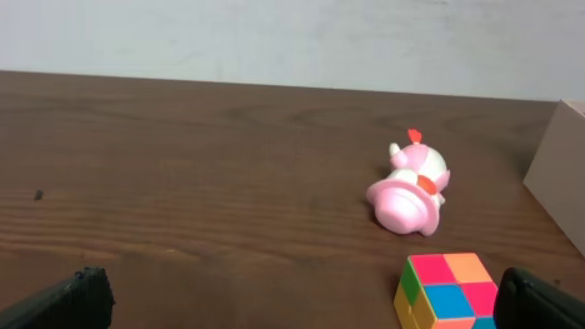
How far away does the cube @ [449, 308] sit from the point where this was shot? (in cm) Close to 24.1 cm.
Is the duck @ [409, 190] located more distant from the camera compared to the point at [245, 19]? no
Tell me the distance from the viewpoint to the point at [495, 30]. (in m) The point at [495, 30] sits about 0.574 m away.
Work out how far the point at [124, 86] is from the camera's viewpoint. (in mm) It's 567 mm away.
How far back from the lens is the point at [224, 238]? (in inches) Estimated at 13.5 in.
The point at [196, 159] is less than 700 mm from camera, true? yes
